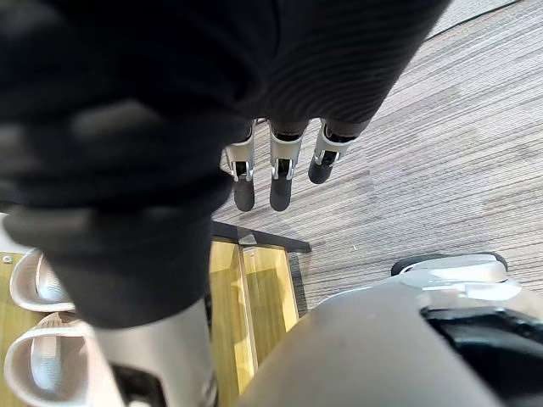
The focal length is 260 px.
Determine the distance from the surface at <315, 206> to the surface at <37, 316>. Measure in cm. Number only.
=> 52.0
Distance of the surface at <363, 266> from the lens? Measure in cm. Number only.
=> 53.9
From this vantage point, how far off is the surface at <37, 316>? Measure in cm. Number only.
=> 26.1
